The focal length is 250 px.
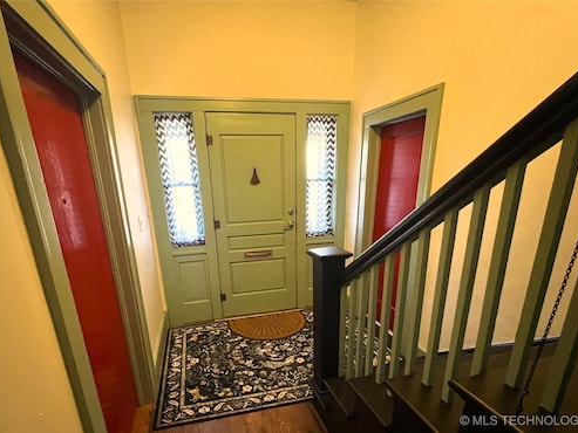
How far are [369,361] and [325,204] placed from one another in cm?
164

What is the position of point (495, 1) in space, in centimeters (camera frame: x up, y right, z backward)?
(105, 99, -131)

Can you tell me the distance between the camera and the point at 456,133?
5.11ft

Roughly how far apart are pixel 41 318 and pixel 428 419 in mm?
1160

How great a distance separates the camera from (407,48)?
1823mm

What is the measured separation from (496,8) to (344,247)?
2.04m

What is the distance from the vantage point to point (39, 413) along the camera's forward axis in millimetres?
560

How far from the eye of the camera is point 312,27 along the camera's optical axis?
2279mm

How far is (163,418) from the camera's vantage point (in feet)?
5.00

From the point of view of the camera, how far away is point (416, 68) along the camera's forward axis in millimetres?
1762

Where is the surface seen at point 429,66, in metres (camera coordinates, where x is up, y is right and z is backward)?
(0.96, 0.88, -1.67)

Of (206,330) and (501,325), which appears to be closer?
(501,325)

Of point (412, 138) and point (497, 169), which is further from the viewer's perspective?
point (412, 138)

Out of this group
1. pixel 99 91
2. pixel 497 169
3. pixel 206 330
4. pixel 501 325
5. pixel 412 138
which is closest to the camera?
pixel 497 169

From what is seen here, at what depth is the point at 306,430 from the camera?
4.96 feet

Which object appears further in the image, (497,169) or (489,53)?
(489,53)

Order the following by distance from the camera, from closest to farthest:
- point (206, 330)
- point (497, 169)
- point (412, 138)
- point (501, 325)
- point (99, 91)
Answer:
point (497, 169)
point (99, 91)
point (501, 325)
point (412, 138)
point (206, 330)

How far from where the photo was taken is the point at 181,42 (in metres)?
2.03

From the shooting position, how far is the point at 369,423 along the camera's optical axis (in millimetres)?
1118

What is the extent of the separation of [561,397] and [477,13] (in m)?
1.69

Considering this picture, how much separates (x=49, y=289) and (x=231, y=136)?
1.89 m

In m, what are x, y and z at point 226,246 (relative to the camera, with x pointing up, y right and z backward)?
(-0.30, -0.63, -2.46)

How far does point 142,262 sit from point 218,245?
786mm
